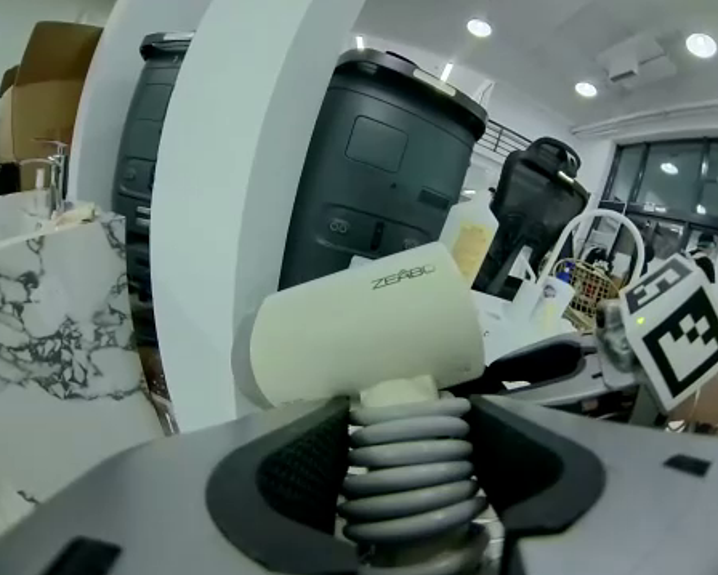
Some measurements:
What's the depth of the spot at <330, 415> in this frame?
The depth is 3.7 inches.

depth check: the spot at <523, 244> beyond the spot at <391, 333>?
Yes

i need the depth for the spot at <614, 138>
Maybe 124.9 inches.

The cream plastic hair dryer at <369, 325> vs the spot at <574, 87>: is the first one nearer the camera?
Yes

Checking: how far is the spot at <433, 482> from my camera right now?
It's about 3.0 inches away.

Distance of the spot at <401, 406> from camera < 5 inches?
Yes

